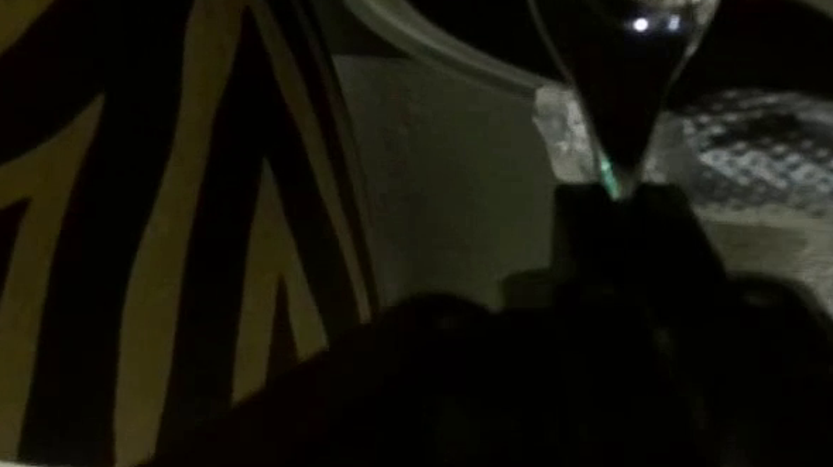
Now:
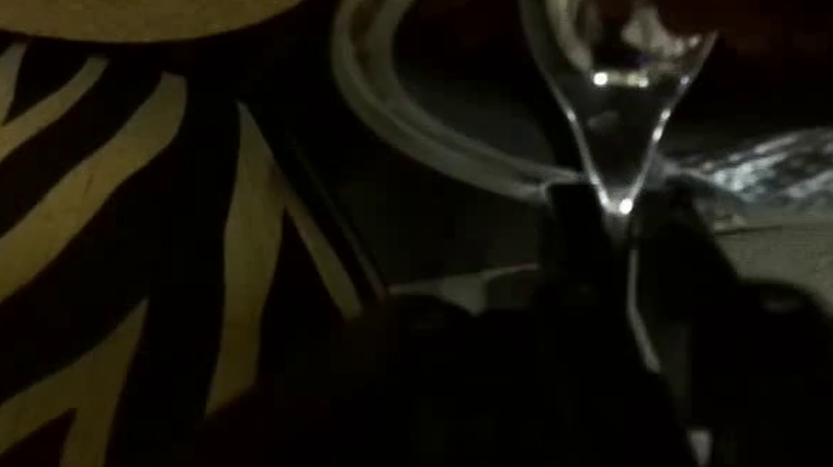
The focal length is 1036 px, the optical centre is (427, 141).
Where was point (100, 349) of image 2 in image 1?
[55, 141]
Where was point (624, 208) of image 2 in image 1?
moved
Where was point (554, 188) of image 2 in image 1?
moved
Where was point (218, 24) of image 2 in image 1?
out of view
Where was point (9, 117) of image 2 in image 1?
out of view
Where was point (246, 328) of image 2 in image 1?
[198, 129]
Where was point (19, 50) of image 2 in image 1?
out of view
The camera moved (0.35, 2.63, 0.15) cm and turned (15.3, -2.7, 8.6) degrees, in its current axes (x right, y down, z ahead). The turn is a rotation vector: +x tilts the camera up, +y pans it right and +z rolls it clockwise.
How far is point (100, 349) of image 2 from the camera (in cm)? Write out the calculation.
Same point in image 1: (55, 141)
Lens distortion: small
Corrected for the turn = (55, 141) rotated by (-15.3, 2.7, -8.6) degrees = (120, 476)
Shift in y = 476 - 349 = 127 px
Pixels from centre = 476 - 141 = 335 px
Depth = (focal length · move down - pixels from centre · move ahead) / shift = (1036 · 2.63 - 335 · 0.15) / 127 = (2724.68 - 50.25) / 127 = 2674.43 / 127 = 21.1 cm
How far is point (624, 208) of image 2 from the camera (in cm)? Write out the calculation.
Same point in image 1: it moved, so can't triangulate
Depth by eye ≈ 15.3 cm
